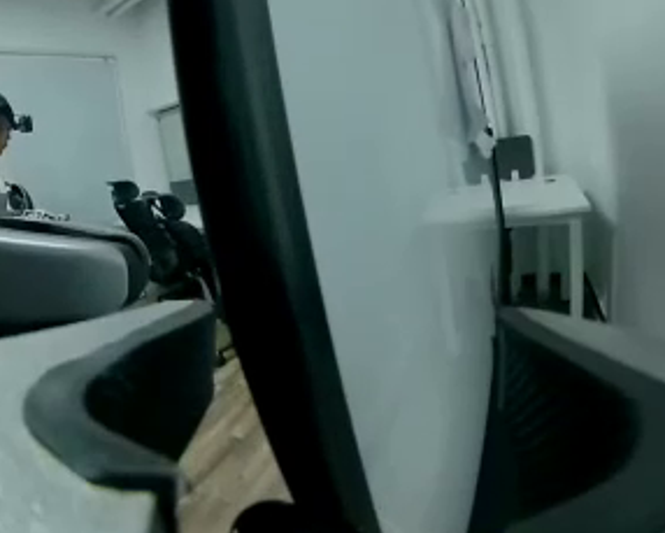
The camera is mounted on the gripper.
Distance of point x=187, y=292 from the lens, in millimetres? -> 2546 millimetres
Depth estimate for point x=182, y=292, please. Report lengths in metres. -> 2.547 metres
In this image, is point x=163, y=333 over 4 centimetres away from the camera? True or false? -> true
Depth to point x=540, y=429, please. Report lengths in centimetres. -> 10.7 centimetres
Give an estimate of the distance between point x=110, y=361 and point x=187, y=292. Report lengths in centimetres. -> 267.3 centimetres
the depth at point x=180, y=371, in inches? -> 3.8 inches
